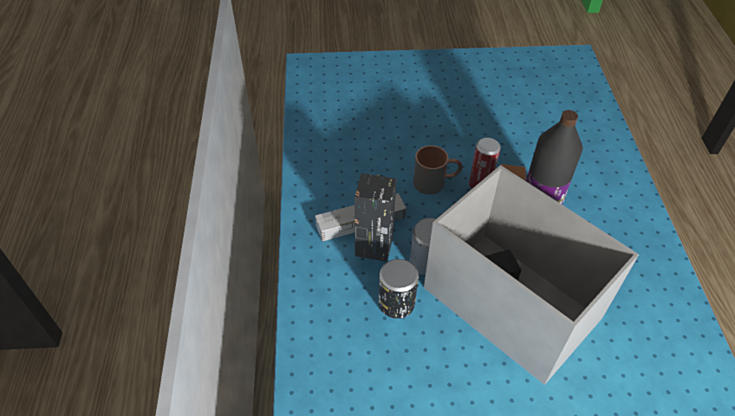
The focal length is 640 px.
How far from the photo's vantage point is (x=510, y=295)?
3.632 feet

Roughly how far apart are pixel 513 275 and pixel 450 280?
5.91 inches

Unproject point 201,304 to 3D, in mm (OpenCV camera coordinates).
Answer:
(-311, 181, 1199)

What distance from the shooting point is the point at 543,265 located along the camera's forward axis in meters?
1.314

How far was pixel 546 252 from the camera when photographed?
1.284 metres

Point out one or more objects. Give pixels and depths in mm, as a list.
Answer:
- mug [432, 177]: 1440 mm
- box [374, 216]: 1254 mm
- can [398, 288]: 1194 mm
- bottle [556, 158]: 1237 mm

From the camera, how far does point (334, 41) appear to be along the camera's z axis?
2.878m

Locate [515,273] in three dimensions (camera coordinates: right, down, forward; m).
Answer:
(0.298, 0.132, 1.288)

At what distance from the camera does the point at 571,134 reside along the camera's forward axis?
47.95 inches

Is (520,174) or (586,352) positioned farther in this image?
(520,174)

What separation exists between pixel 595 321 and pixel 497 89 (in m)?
0.743

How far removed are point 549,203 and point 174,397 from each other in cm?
73.6

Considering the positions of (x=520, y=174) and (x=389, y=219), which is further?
(x=520, y=174)

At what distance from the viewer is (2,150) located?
7.963ft

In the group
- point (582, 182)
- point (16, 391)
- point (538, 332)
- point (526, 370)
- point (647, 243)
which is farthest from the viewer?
point (16, 391)

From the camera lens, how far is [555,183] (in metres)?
1.287

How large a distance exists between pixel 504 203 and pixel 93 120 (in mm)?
1877

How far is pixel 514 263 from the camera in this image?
129.5cm
